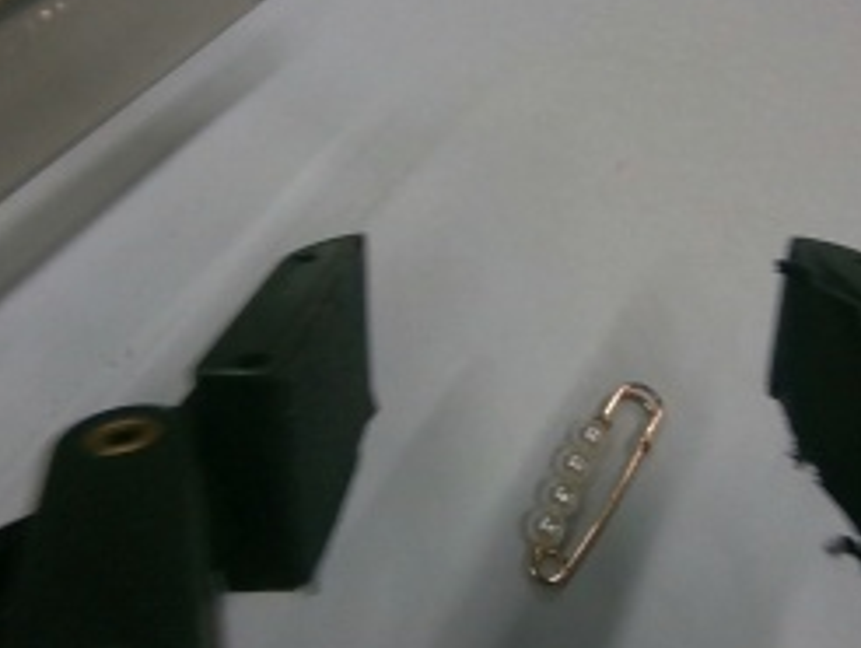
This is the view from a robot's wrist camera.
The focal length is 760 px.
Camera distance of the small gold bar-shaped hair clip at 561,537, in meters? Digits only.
0.119
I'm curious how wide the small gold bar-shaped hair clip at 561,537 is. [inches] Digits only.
0.5
